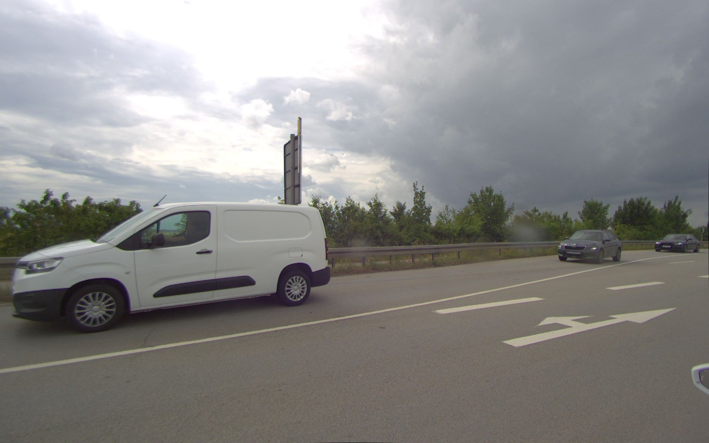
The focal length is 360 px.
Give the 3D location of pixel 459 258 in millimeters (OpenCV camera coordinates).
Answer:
(4429, 1415, 15667)

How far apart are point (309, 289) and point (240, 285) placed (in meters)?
1.35

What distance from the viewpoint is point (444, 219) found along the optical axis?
89.7ft

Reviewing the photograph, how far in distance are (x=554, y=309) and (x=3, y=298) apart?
997cm

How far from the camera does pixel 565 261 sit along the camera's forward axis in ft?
55.2

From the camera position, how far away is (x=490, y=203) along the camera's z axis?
97.4 feet

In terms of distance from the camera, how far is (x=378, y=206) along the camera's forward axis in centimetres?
2139

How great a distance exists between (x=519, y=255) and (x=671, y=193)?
143 ft

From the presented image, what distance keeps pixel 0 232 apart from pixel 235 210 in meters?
8.48

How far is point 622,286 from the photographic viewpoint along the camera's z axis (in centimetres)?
1009

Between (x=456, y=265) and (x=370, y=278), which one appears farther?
(x=456, y=265)

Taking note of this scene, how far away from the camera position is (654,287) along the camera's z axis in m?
9.63

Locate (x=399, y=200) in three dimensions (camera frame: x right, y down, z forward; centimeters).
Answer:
(263, -144, 2268)

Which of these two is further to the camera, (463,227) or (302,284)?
(463,227)

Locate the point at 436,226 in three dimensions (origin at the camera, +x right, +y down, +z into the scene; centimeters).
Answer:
(513, 16, 2351)

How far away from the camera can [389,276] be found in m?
10.5

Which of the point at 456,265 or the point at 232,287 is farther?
the point at 456,265

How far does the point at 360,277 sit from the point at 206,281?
517cm

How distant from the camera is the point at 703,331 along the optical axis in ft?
18.5

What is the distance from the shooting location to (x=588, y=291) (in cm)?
892

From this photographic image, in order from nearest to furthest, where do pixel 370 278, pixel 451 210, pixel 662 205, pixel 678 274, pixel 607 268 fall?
pixel 370 278
pixel 678 274
pixel 607 268
pixel 451 210
pixel 662 205

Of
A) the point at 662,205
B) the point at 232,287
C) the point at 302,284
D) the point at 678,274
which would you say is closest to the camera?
the point at 232,287

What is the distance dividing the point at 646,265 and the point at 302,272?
16262 mm
